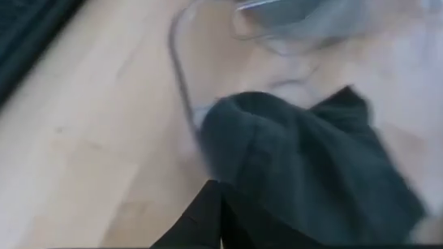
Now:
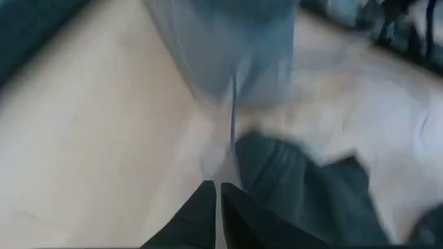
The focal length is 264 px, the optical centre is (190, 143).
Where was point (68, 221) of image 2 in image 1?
[147, 156]
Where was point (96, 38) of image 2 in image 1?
out of view
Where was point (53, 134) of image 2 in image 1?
[124, 72]
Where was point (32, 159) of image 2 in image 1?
[107, 97]
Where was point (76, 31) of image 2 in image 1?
out of view
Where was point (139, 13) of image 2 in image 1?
out of view
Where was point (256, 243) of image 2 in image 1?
on the gripper
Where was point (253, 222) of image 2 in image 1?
on the gripper
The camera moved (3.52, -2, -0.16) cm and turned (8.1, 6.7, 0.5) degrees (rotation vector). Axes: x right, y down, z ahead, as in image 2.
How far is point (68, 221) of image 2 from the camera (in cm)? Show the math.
Same point in image 1: (147, 156)
Lens distortion: small
With the camera's turn undone = (147, 156) rotated by (-8.1, -6.7, -0.5) degrees = (114, 195)
Shift in x = 114 - 68 = 46 px
Pixels from centre = 114 - 190 = -76 px
Depth = (focal length · move right - pixels from centre · move ahead) / shift = (264 · 3.52 - (-76) · (-0.16)) / 46 = (929.28 - 12.16) / 46 = 917.12 / 46 = 19.9 cm
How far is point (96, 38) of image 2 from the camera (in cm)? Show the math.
Same point in image 1: out of view, so can't triangulate
Depth by eye ≈ 28.0 cm
